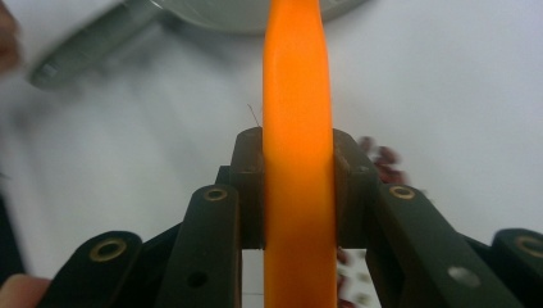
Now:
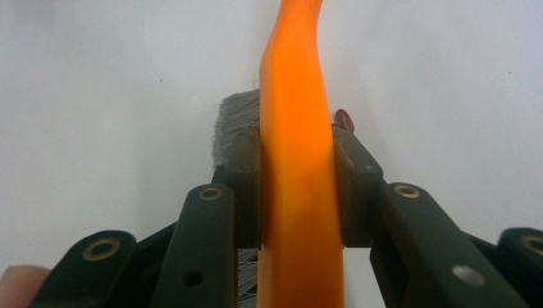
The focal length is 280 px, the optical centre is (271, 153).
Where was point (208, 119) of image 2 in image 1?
hidden
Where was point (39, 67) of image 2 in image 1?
hidden
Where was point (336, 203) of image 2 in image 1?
moved
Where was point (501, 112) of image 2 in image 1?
out of view
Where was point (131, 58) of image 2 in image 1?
hidden
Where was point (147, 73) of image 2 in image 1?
hidden
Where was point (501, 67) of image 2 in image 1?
out of view
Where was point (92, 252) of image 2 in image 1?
on the gripper
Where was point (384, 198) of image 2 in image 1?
on the gripper
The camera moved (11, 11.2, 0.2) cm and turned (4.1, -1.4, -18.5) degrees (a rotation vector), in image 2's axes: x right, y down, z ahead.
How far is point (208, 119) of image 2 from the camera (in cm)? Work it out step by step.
In image 1: hidden, so can't triangulate
Estimated depth ≈ 15.9 cm
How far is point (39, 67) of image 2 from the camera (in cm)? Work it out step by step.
In image 1: hidden, so can't triangulate
Estimated depth ≈ 17.9 cm
